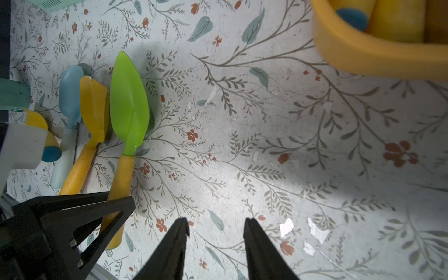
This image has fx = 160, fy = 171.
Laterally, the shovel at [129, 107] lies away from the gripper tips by 0.105 m left.
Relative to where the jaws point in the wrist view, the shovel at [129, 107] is 0.034 m up.
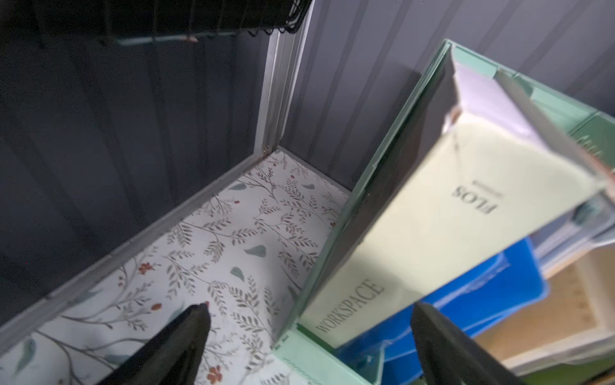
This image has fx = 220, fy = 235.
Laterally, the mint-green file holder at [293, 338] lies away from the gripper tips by 0.011 m left.
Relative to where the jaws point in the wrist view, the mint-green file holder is 0.098 m down.
